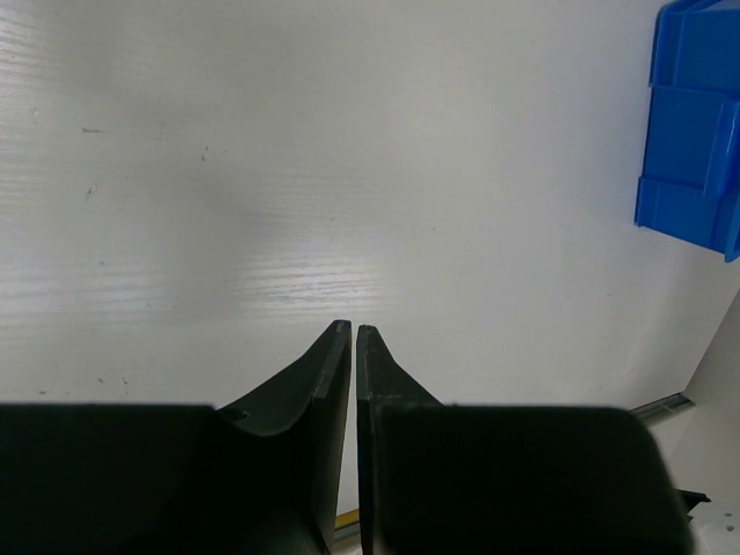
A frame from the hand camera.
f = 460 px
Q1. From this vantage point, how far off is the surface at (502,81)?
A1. approximately 282 mm

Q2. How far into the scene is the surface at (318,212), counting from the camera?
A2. approximately 255 mm

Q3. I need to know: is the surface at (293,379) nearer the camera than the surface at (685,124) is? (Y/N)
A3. Y

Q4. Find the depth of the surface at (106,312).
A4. approximately 219 mm

